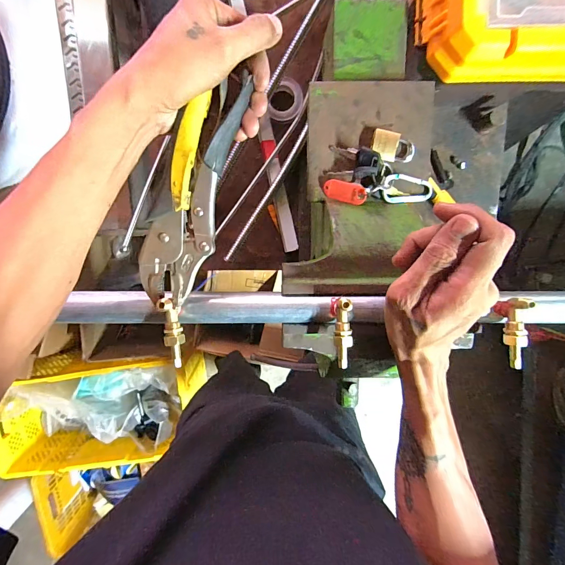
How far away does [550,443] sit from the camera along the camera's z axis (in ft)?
3.89

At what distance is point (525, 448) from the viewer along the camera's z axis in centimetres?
128.7

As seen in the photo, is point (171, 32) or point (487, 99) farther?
point (487, 99)

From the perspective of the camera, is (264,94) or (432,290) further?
(264,94)

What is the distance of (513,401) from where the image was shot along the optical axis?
1.29 meters

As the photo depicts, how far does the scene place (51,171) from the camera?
8.31 inches

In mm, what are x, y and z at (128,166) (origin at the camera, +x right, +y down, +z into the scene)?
(-124, -94, 261)

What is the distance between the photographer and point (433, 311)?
0.23 metres

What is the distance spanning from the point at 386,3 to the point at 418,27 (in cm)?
4.3

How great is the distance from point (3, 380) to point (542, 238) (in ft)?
5.91

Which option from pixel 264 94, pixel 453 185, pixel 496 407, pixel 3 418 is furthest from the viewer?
pixel 496 407

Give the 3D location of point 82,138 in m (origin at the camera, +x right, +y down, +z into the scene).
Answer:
(-0.136, -0.098, 0.219)

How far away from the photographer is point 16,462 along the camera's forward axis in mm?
1063

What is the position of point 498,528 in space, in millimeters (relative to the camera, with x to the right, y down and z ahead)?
(916, 1042, 1371)

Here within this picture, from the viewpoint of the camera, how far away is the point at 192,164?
0.27 meters

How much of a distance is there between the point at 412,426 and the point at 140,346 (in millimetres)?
951

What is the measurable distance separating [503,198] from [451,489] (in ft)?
4.10

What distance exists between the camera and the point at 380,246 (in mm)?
317

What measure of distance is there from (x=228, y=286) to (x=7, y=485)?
38.09 inches

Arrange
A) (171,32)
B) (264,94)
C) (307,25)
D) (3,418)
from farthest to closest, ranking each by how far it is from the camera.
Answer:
(3,418) > (307,25) > (264,94) > (171,32)

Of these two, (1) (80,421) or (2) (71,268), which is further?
(1) (80,421)

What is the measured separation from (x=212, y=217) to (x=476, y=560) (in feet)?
1.23

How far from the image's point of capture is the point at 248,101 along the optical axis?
0.883ft
